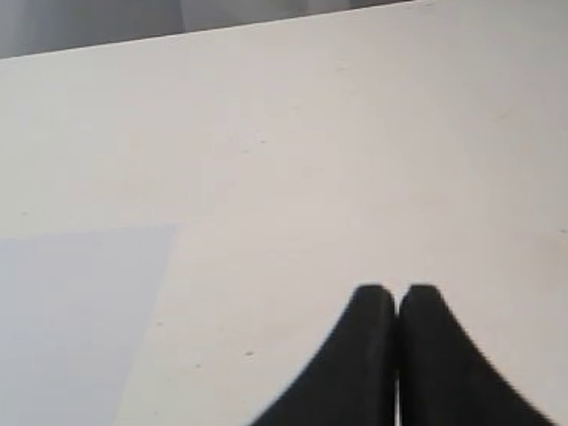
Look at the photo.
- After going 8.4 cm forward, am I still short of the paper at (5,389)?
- Yes.
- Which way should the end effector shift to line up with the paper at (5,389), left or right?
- Going by the photo, left.
